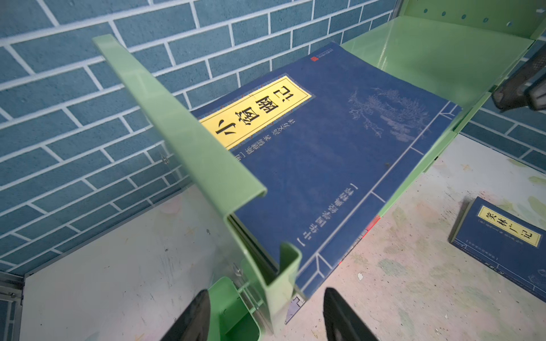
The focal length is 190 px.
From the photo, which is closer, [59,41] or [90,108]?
[59,41]

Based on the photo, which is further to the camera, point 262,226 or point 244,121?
point 244,121

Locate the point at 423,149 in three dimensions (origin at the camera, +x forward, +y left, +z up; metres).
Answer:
(0.125, -0.103, 0.022)

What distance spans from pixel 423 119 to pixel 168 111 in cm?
16.4

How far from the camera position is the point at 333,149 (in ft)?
0.413

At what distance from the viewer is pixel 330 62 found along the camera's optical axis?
6.98 inches

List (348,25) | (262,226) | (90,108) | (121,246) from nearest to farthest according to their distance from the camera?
1. (262,226)
2. (90,108)
3. (121,246)
4. (348,25)

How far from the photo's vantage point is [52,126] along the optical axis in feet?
1.020

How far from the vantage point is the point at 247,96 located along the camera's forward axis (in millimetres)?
150

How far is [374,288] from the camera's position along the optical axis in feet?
1.154

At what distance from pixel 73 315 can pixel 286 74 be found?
21.32 inches

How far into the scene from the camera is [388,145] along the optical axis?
0.127 metres

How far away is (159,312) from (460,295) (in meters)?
0.546

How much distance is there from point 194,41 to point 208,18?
0.141ft

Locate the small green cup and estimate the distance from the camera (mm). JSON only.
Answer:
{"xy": [233, 307], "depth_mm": 336}

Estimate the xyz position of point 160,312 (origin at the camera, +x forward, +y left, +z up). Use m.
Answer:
(0.358, 0.196, -0.219)

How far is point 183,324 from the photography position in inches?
2.57

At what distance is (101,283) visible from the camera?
0.396 metres
